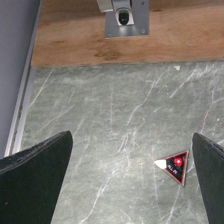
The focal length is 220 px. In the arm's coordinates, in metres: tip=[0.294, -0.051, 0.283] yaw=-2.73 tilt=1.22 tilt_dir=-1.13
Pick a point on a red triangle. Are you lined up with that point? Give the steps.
Red triangle: pixel (175, 166)
Where the gripper would land if it went straight down: (149, 167)
Gap right in the image ≈ 0.047 m
Gap up in the image ≈ 0.001 m
Image right, in the arm's axes = (cos(yaw), sin(yaw)) = (cos(-2.73), sin(-2.73)) = (-0.916, -0.400)
Image up, in the arm's axes = (-sin(yaw), cos(yaw)) = (0.400, -0.916)
Move = gap right * image right + gap up * image up = 0.047 * (-0.916, -0.400) + 0.001 * (0.400, -0.916) = (-0.043, -0.020) m
Goal = tip + move = (0.294, -0.051) + (-0.043, -0.020) = (0.251, -0.071) m
Length of the move = sqrt((-0.043)^2 + (-0.020)^2) = 0.047 m
Lined up (within 0.02 m)? 0.047 >= 0.02, so no
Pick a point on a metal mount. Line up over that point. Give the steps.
Metal mount: pixel (124, 16)
Where the gripper would land if it went straight down: (149, 167)
Gap right in the image ≈ -0.046 m
Gap up in the image ≈ 0.295 m
Image right, in the arm's axes = (cos(yaw), sin(yaw)) = (cos(-2.73), sin(-2.73)) = (-0.916, -0.400)
Image up, in the arm's axes = (-sin(yaw), cos(yaw)) = (0.400, -0.916)
Move = gap right * image right + gap up * image up = -0.046 * (-0.916, -0.400) + 0.295 * (0.400, -0.916) = (0.160, -0.252) m
Goal = tip + move = (0.294, -0.051) + (0.160, -0.252) = (0.454, -0.303) m
Length of the move = sqrt(0.160^2 + (-0.252)^2) = 0.299 m
Lined up to begin with (within 0.02 m)? 0.299 >= 0.02, so no
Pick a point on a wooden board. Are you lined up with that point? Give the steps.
Wooden board: pixel (128, 40)
Where the gripper would land if it went straight down: (149, 167)
Gap right in the image ≈ -0.043 m
Gap up in the image ≈ 0.270 m
Image right, in the arm's axes = (cos(yaw), sin(yaw)) = (cos(-2.73), sin(-2.73)) = (-0.916, -0.400)
Image up, in the arm's axes = (-sin(yaw), cos(yaw)) = (0.400, -0.916)
Move = gap right * image right + gap up * image up = -0.043 * (-0.916, -0.400) + 0.270 * (0.400, -0.916) = (0.147, -0.230) m
Goal = tip + move = (0.294, -0.051) + (0.147, -0.230) = (0.441, -0.281) m
Length of the move = sqrt(0.147^2 + (-0.230)^2) = 0.273 m
Lined up (within 0.02 m)? 0.273 >= 0.02, so no
